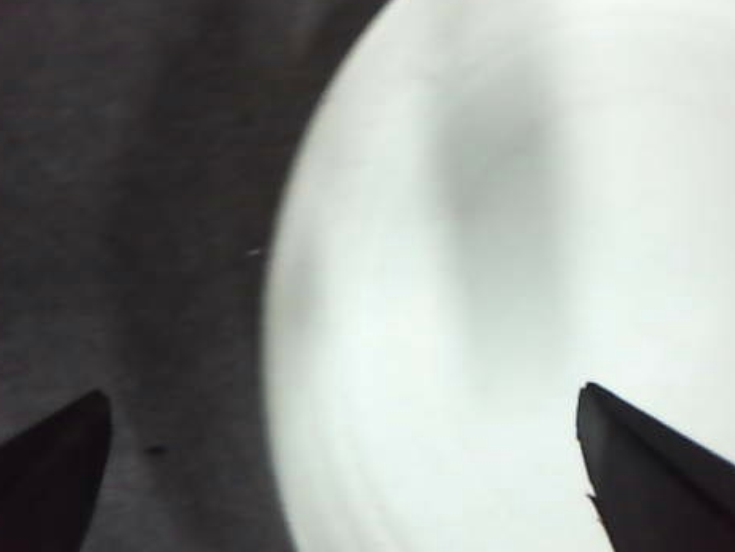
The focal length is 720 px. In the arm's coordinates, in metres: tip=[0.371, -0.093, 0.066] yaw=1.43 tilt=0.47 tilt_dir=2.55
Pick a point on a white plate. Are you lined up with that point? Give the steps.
White plate: pixel (569, 173)
Where the gripper would land: (323, 385)
Error right in the image ≈ 0.063 m
Error up in the image ≈ 0.047 m
Image right, in the arm's axes = (cos(yaw), sin(yaw)) = (cos(1.43), sin(1.43)) = (0.140, 0.990)
Image up, in the arm's axes = (-sin(yaw), cos(yaw)) = (-0.990, 0.140)
Move = error right × image right + error up × image up = 0.063 × (0.140, 0.990) + 0.047 × (-0.990, 0.140) = (-0.038, 0.069) m
Goal = tip + move = (0.371, -0.093) + (-0.038, 0.069) = (0.333, -0.024) m
Distance to move = √((-0.038)² + 0.069²) = 0.079 m
Lined up (within 0.02 m)? 0.079 ≥ 0.02, so no
